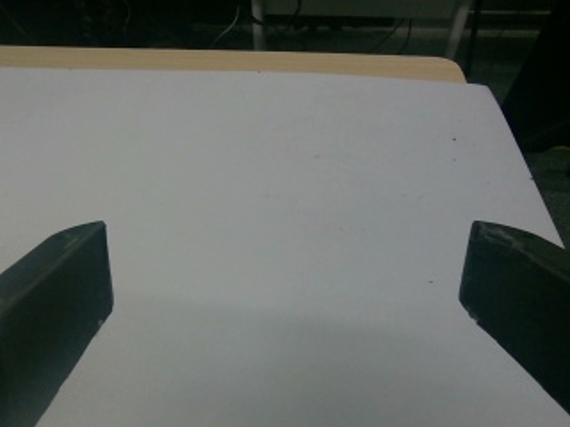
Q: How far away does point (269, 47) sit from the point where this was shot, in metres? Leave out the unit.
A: 1.640
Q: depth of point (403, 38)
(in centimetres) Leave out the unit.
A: 170.9
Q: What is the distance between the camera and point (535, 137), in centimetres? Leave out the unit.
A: 107.1
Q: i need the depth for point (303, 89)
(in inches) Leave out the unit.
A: 13.4
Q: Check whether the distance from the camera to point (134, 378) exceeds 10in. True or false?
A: False.
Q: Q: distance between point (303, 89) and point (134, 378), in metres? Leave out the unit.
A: 0.264
